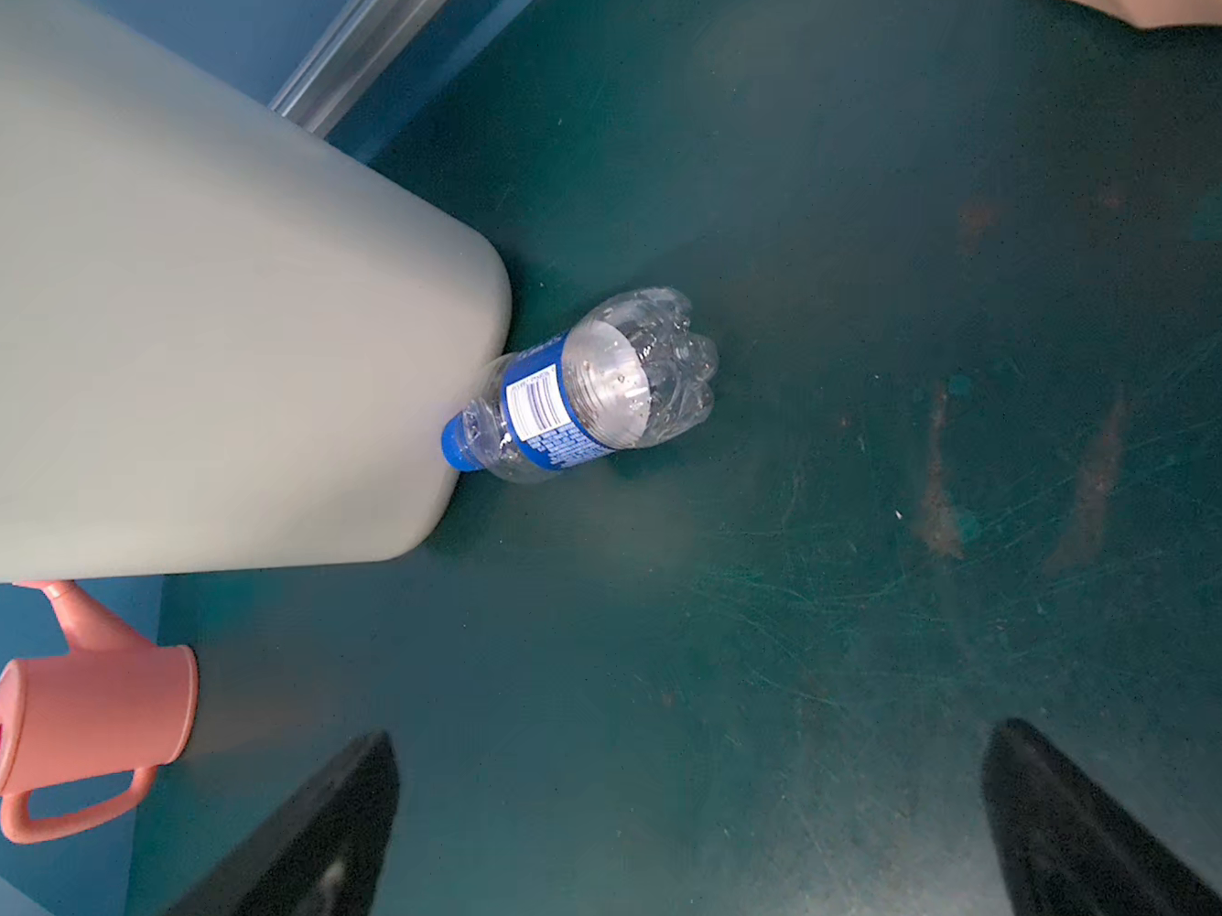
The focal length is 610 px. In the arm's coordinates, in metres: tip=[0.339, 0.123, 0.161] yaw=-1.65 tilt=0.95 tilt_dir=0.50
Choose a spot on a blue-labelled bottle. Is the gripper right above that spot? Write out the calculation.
Blue-labelled bottle: at (605, 390)
Going straight down, the gripper lands at: (926, 670)
Gap right in the picture: about -0.098 m
Gap up in the picture: about 0.098 m
Picture right, in the arm's axes = (cos(yaw), sin(yaw)) = (cos(-1.65), sin(-1.65)) = (-0.079, -0.997)
Picture up, in the arm's axes = (-sin(yaw), cos(yaw)) = (0.997, -0.079)
Move = gap right * picture right + gap up * picture up = -0.098 * (-0.079, -0.997) + 0.098 * (0.997, -0.079) = (0.105, 0.090) m
New position = tip + move = (0.339, 0.123) + (0.105, 0.090) = (0.444, 0.213) m
Distance to move = sqrt(0.105^2 + 0.090^2) = 0.138 m
Lined up (within 0.02 m)? 0.138 >= 0.02, so no
